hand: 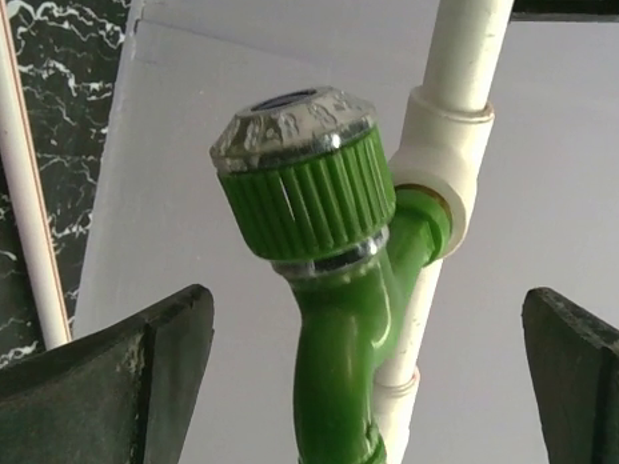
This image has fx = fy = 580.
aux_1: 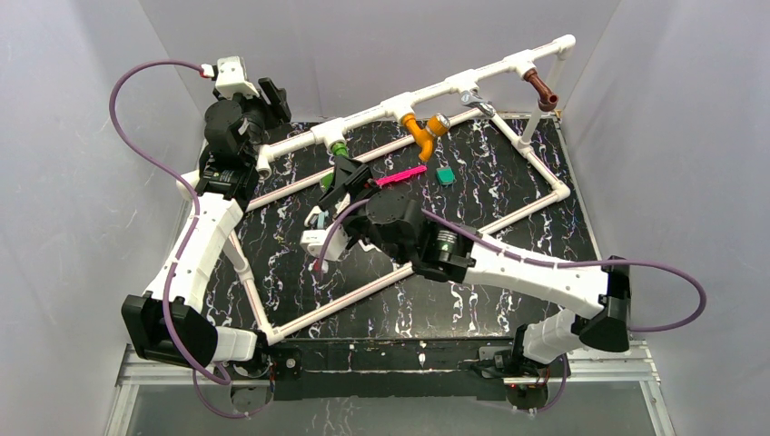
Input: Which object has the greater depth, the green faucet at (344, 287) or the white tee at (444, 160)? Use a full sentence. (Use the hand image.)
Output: Seen from the camera, of the green faucet at (344, 287) and the white tee at (444, 160) the further one is the white tee.
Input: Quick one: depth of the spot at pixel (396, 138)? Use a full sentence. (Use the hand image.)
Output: Along the camera's viewing axis, the spot at pixel (396, 138) is 64.5 cm out.
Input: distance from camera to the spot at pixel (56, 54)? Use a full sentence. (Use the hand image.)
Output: Measured from the camera, the spot at pixel (56, 54) is 58.2 cm away.
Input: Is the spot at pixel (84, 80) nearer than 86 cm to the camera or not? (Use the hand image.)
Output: yes
